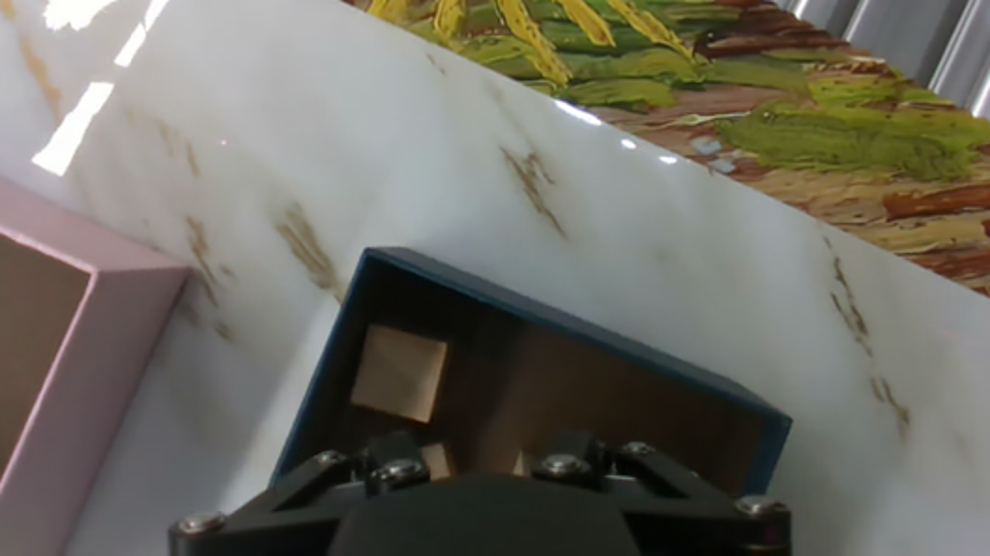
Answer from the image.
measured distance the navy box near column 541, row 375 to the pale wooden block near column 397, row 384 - 2.4 inches
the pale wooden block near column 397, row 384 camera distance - 12.3 inches
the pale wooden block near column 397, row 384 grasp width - 1.2 inches
